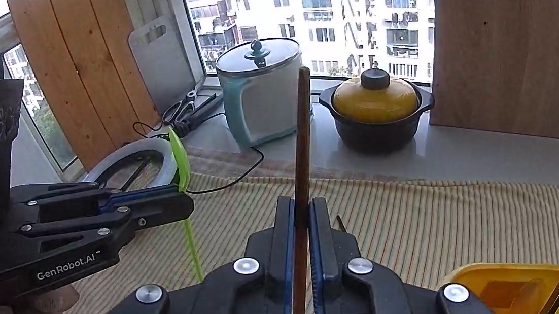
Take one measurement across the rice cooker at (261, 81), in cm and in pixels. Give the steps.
Real size ≈ 18.8 cm
Edge pixels: (254, 40), (273, 139)
Size in pixels = √((273 − 254)² + (139 − 40)²) = 101 px
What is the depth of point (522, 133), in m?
0.483
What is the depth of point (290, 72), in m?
0.547
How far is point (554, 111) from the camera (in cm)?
43.1
